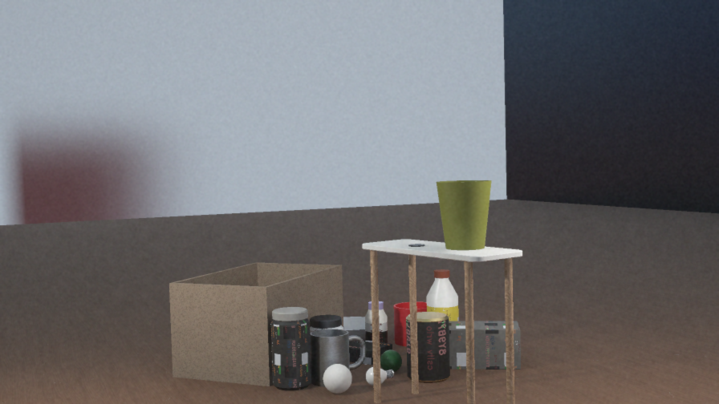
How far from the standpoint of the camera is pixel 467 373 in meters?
1.185

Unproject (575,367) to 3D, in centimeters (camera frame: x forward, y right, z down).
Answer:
(154.6, 38.6, 29.6)

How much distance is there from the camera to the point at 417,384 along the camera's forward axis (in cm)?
140.4

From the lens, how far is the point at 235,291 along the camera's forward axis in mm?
1490

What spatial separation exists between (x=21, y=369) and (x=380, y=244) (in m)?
0.781

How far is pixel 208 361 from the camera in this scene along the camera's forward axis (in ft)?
4.993

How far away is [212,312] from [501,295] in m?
1.052

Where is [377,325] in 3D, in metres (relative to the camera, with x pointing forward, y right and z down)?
(1.351, 0.028, 0.192)

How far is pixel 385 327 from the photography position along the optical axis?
1.715 m

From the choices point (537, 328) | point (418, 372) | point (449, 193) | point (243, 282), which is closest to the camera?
point (449, 193)

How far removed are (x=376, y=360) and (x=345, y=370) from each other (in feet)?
0.259

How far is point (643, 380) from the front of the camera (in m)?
1.449

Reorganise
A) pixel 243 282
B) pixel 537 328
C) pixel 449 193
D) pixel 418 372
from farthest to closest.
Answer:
pixel 537 328, pixel 243 282, pixel 418 372, pixel 449 193

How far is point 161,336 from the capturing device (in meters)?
1.919

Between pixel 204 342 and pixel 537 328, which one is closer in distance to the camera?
pixel 204 342

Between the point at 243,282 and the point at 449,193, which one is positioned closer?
the point at 449,193

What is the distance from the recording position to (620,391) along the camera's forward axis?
4.545 ft

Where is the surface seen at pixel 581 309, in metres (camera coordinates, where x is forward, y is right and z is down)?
(2.111, 0.541, 0.261)

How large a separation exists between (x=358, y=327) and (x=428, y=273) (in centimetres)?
94.3

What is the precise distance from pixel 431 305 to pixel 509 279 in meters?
0.436

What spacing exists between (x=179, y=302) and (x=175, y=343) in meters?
0.075

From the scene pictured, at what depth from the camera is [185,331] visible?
1538 millimetres
